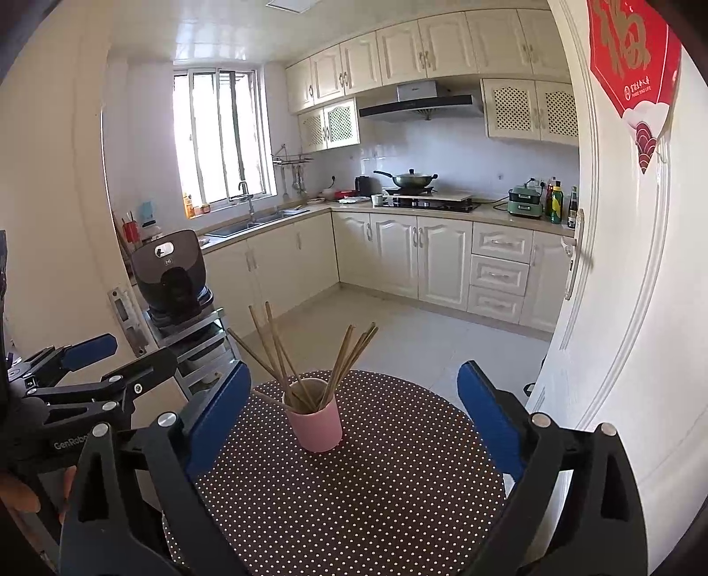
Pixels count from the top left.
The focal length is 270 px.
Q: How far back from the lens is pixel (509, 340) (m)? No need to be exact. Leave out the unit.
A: 1.6
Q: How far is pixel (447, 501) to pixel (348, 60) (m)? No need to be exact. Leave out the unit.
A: 2.6
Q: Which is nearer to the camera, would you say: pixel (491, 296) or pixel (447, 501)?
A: pixel (447, 501)
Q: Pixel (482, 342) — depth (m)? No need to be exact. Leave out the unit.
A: 1.6
